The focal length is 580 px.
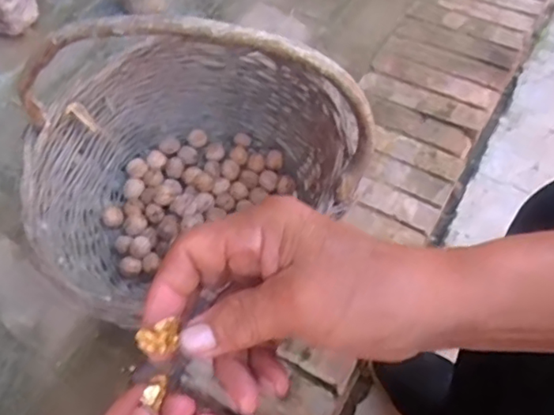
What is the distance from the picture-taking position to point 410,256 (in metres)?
0.279

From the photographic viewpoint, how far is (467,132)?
101.4cm

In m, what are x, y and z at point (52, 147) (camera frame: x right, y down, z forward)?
(-0.302, -0.081, 0.773)

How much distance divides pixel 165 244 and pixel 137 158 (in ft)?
0.536

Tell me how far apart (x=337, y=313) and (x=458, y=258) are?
0.067 m

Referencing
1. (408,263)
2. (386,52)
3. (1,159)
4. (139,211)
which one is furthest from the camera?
(386,52)

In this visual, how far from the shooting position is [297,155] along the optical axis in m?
0.911

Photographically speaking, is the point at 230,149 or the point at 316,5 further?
the point at 316,5

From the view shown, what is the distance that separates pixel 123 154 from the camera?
90.8 centimetres

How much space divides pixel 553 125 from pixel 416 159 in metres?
0.274

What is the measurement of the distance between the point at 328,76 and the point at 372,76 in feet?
1.683

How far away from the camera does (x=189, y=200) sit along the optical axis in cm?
85.2

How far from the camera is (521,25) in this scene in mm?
1165

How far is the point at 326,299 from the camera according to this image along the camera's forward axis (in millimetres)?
258

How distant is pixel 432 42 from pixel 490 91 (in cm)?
15.4

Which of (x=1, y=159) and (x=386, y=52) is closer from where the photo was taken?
(x=1, y=159)

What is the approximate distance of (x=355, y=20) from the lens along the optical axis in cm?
116.7

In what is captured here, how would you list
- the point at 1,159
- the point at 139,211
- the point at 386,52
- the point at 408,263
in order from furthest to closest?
the point at 386,52, the point at 1,159, the point at 139,211, the point at 408,263

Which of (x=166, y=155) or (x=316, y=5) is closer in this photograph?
(x=166, y=155)

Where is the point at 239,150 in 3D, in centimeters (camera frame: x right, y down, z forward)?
(-5.9, -8.9, 91.0)

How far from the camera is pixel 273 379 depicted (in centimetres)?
28.9

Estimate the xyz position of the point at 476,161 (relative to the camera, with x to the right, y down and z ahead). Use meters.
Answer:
(0.343, -0.080, 1.025)

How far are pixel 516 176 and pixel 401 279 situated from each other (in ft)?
2.724
